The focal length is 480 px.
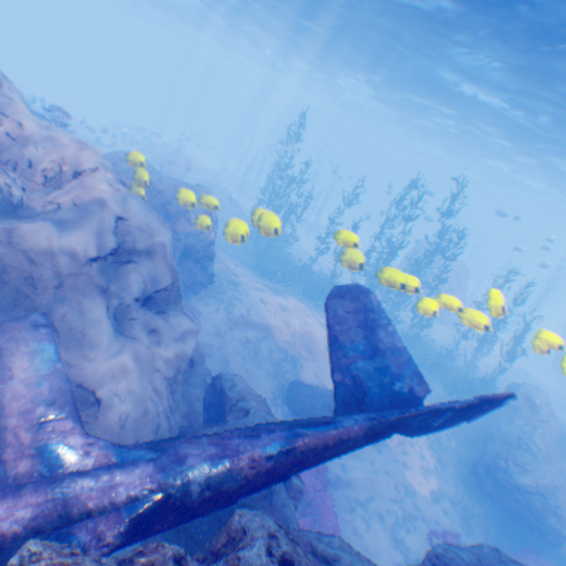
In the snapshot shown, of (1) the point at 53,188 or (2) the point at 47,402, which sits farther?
(1) the point at 53,188

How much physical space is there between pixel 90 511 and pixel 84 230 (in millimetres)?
4554

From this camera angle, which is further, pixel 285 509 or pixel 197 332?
pixel 197 332

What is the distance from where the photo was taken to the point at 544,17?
1479 centimetres

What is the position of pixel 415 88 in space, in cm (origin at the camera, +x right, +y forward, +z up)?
(822, 3066, 1230)

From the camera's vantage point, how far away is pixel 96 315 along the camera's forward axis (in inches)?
305

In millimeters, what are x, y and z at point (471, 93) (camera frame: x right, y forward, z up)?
(9868, 26169, 10151)

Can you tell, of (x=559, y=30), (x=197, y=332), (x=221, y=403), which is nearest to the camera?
(x=221, y=403)

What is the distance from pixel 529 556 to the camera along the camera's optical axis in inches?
612

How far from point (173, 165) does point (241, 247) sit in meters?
7.28

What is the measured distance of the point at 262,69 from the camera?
5455 centimetres

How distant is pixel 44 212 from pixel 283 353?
10.0 m

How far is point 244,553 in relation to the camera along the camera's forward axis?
15.1ft

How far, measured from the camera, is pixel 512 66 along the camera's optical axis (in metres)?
19.8

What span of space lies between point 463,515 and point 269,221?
1199 centimetres

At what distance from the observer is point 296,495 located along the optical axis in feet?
28.1

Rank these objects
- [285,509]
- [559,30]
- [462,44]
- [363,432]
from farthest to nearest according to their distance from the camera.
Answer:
[462,44], [559,30], [285,509], [363,432]

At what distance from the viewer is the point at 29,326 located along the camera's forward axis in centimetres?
637

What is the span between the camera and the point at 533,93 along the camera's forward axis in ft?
71.7

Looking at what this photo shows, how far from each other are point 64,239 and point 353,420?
17.6 feet

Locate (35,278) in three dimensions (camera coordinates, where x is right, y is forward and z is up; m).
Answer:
(-3.99, 7.30, 0.08)

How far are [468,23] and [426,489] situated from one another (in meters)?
16.1

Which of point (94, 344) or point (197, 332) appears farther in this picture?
point (197, 332)
